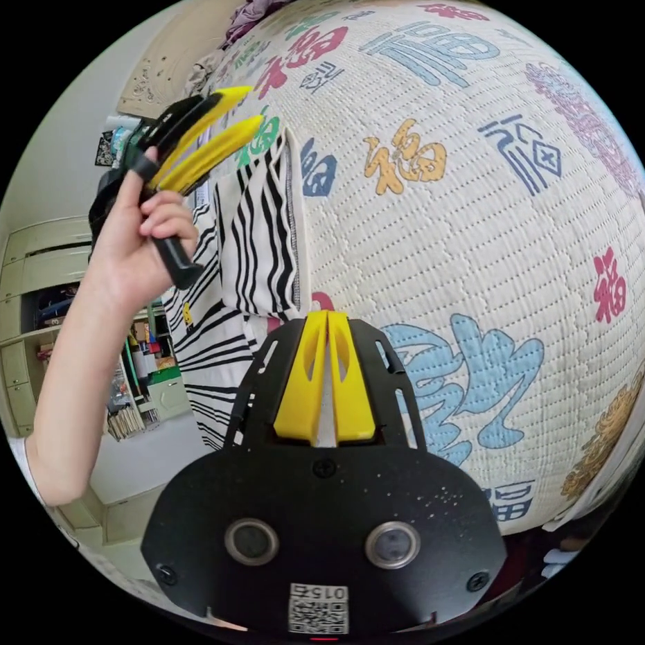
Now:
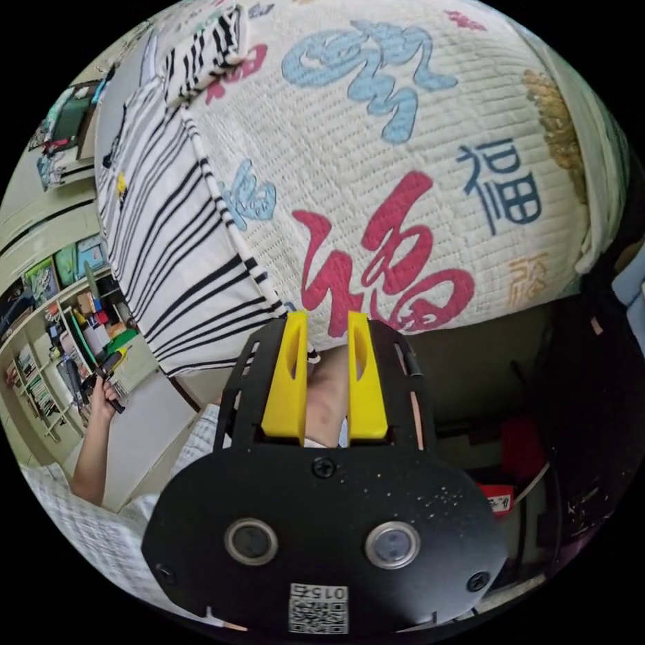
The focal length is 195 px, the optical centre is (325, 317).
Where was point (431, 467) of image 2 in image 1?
on the gripper
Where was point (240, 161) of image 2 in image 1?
hidden
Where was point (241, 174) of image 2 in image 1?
hidden
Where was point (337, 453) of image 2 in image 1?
on the gripper
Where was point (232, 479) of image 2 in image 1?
on the gripper
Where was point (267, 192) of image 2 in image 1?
hidden
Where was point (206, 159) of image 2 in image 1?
hidden
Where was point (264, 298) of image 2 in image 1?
hidden
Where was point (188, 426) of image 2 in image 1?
hidden
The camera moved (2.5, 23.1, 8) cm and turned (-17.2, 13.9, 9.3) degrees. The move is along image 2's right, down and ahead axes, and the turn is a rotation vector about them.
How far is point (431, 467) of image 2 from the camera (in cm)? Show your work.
Same point in image 1: it moves with the camera, so can't triangulate
Depth by eye ≈ 4.2 cm
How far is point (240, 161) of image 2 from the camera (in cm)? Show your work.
Same point in image 1: hidden, so can't triangulate
Depth by eye ≈ 15.7 cm
